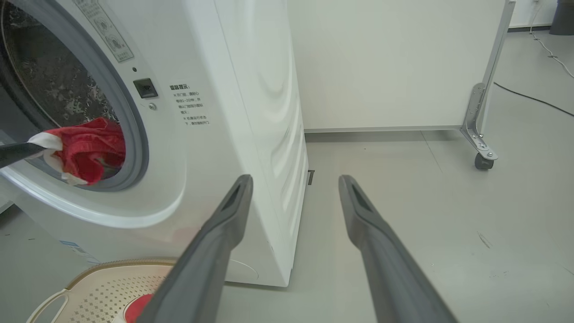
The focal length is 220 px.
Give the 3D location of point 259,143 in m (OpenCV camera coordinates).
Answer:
(-0.040, -0.025, 0.321)

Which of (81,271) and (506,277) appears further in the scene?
(81,271)

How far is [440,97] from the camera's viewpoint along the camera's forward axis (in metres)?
0.73

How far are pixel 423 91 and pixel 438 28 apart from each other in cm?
19.0

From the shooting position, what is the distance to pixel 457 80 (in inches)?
27.14

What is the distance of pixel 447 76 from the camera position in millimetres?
687

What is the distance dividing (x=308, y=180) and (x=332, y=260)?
30.2 centimetres

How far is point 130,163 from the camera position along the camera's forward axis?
1.049ft

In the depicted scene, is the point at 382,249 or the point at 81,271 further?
the point at 81,271

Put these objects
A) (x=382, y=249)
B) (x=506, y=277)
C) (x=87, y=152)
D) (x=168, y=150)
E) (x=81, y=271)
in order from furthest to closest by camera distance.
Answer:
(x=81, y=271)
(x=506, y=277)
(x=87, y=152)
(x=168, y=150)
(x=382, y=249)

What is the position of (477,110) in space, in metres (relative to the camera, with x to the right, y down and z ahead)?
(0.649, -0.171, 0.730)

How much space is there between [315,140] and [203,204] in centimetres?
71.1

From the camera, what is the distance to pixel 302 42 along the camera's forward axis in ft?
2.32

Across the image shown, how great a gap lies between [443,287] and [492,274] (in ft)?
0.38

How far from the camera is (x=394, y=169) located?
0.75 meters

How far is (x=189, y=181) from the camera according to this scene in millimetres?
298

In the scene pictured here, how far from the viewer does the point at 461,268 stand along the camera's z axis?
47.1 centimetres

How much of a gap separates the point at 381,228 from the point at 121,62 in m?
0.29

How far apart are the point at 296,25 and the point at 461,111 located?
63.1 cm

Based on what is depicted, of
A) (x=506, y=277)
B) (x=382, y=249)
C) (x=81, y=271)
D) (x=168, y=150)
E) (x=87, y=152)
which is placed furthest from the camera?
(x=81, y=271)

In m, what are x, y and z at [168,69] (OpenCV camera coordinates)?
(-0.113, -0.087, 0.207)

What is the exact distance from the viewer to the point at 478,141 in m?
0.71

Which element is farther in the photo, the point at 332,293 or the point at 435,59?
the point at 435,59
